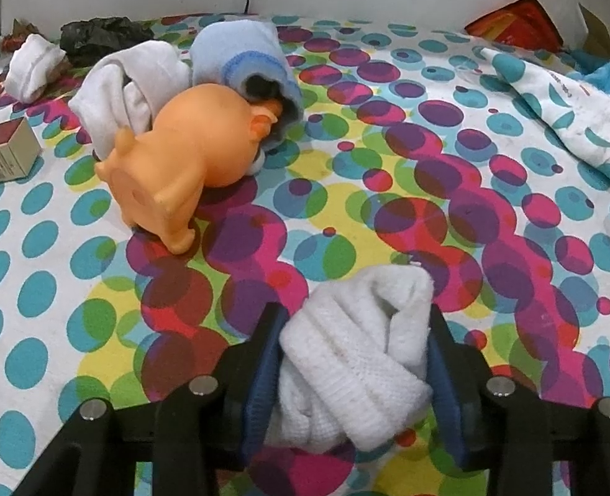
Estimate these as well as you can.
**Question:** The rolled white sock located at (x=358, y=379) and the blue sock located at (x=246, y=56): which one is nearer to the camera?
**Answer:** the rolled white sock

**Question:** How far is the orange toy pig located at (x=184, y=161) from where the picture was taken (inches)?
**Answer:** approx. 5.4 in

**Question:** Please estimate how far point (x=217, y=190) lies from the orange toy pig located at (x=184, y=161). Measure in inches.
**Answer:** approx. 1.6 in

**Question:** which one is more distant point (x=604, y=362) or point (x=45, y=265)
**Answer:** point (x=45, y=265)

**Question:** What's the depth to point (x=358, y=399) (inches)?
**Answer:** approx. 3.5 in

